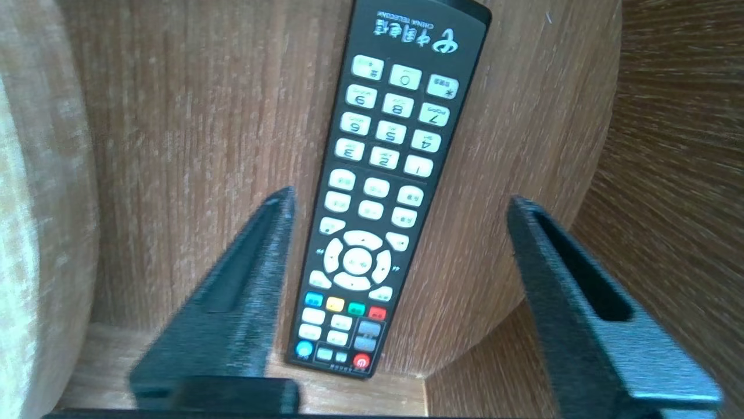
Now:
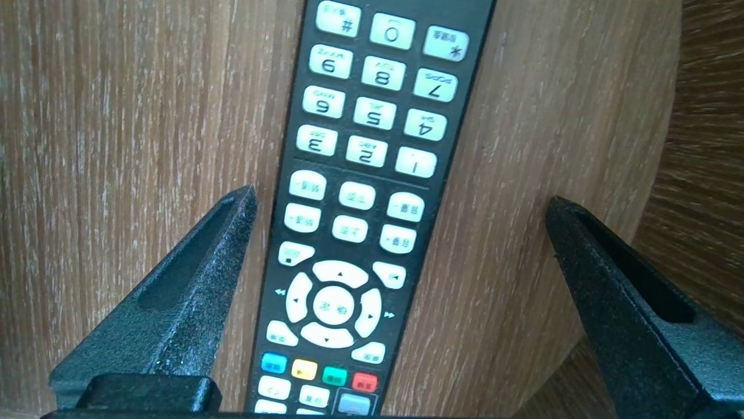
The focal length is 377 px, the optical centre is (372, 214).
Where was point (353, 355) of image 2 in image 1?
[370, 295]
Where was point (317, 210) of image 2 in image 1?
[348, 197]
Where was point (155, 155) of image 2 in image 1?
[224, 149]
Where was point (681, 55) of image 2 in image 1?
[617, 86]
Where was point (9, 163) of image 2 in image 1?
[116, 153]
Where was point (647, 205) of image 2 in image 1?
[586, 193]
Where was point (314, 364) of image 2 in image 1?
[342, 300]
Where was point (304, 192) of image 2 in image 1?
[340, 184]
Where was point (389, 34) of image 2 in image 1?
[403, 80]
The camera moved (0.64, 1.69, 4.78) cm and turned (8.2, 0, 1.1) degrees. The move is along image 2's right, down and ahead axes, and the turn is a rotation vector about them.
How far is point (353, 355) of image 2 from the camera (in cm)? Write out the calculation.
In image 1: (370, 295)
Lens distortion: small
Without the rotation = (370, 295) rotated by (-8.2, 0, -1.1) degrees = (372, 354)
Shift in x = 372 - 353 = 19 px
Pixels from centre = 372 - 372 = 0 px
Depth = (focal length · move right - pixels from centre · move ahead) / shift = (377 · 0.64 - 0 · 4.78) / 19 = (241.28 - 0) / 19 = 241.28 / 19 = 12.7 cm
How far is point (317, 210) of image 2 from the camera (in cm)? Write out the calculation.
In image 1: (348, 197)
Lens distortion: small
Without the rotation = (348, 197) rotated by (-8.2, 0, -1.1) degrees = (348, 252)
Shift in y = 252 - 210 = 42 px
Pixels from centre = 252 - 214 = 38 px
Depth = (focal length · move down - pixels from centre · move ahead) / shift = (377 · 1.69 - 38 · 4.78) / 42 = (637.13 - 181.64) / 42 = 455.49 / 42 = 10.8 cm
